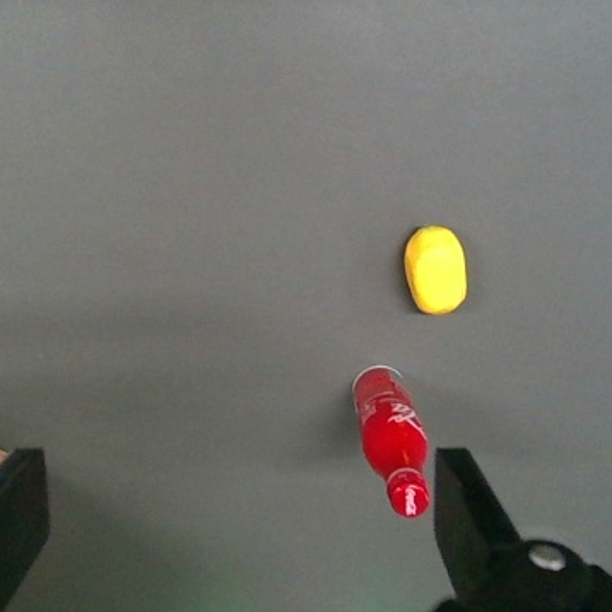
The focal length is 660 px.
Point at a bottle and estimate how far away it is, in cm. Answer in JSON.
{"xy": [394, 438], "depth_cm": 50.7}
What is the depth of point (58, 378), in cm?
64.2
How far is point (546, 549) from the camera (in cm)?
9.2
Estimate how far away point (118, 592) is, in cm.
68.7
